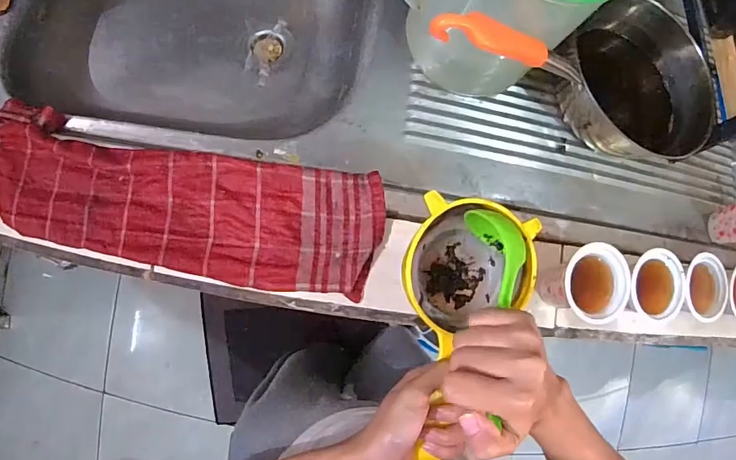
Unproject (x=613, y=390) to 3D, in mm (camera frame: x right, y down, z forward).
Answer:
(816, 545, 1447)

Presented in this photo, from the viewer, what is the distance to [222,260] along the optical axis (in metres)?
0.44

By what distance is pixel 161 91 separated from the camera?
0.59 meters

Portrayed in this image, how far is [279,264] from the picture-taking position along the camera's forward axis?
44.7cm

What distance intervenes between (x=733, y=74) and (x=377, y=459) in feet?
1.81

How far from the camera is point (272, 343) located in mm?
1250

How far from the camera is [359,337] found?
120.1 cm

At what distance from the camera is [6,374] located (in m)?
1.18

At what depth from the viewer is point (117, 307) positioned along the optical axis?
1.25 meters

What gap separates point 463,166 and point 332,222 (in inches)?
5.99

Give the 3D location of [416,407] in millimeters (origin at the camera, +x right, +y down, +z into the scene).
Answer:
(32, 117, 311)

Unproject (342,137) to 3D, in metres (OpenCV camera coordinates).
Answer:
(-0.026, -0.094, 0.495)

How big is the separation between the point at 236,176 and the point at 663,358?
1617mm

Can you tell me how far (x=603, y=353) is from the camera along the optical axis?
1450mm

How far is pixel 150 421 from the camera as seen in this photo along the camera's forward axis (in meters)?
1.19
